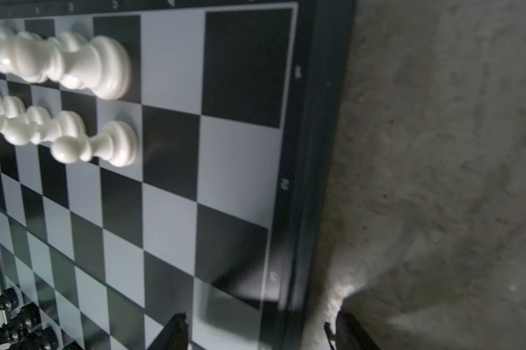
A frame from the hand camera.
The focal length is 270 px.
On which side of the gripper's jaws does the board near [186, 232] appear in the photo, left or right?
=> left
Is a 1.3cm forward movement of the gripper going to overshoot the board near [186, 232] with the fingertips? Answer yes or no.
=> No
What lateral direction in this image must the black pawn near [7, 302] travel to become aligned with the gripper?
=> right
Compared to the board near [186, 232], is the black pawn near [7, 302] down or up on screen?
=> down
